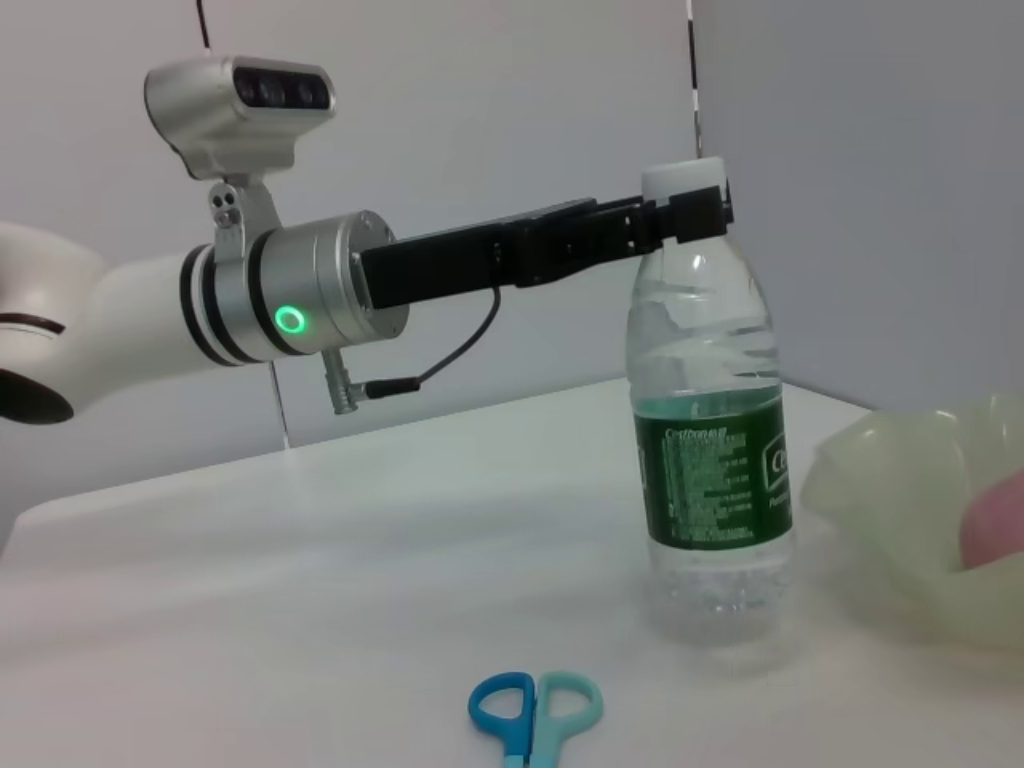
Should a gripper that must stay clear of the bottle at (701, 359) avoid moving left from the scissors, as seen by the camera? no
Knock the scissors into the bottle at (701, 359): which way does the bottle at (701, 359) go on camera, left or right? right
